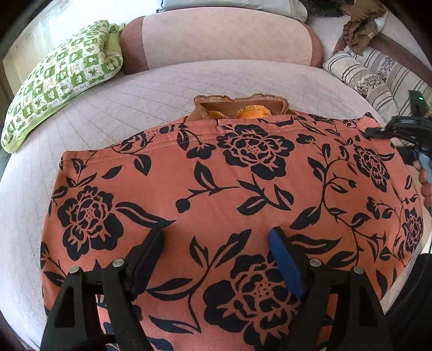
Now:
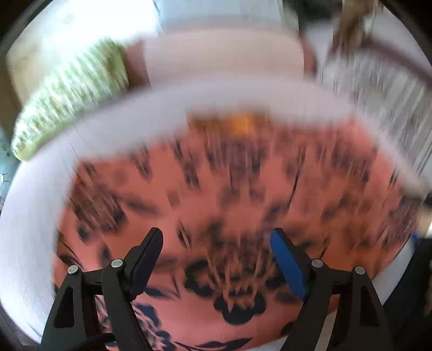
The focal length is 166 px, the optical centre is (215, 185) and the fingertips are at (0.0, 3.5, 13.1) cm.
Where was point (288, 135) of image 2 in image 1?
[306, 127]
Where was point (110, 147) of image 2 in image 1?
[102, 135]
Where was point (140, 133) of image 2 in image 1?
[136, 118]
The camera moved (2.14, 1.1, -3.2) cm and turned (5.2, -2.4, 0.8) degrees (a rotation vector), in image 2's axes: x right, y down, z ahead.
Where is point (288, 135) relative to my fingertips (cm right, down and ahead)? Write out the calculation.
Same point in image 1: (306, 127)
Lens distortion: too large to triangulate
Depth ≈ 22.9 cm
Right of the camera ≈ 11.1 cm
Down from the camera ≈ -7.6 cm
Offset = (right, down, depth) - fingertips = (11.1, -7.6, 22.9) - (0.0, 3.5, 13.1) = (11.1, -11.1, 9.8) cm
Would closing now pinch that exact spot? no
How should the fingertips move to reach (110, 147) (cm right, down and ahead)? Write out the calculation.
Same point in image 1: (102, 135)
Lens distortion: too large to triangulate
Depth ≈ 25.6 cm
Right of the camera ≈ -19.5 cm
Down from the camera ≈ -7.0 cm
Offset = (right, down, depth) - fingertips = (-19.5, -7.0, 25.6) - (0.0, 3.5, 13.1) = (-19.5, -10.5, 12.5) cm
Would closing now pinch that exact spot? no
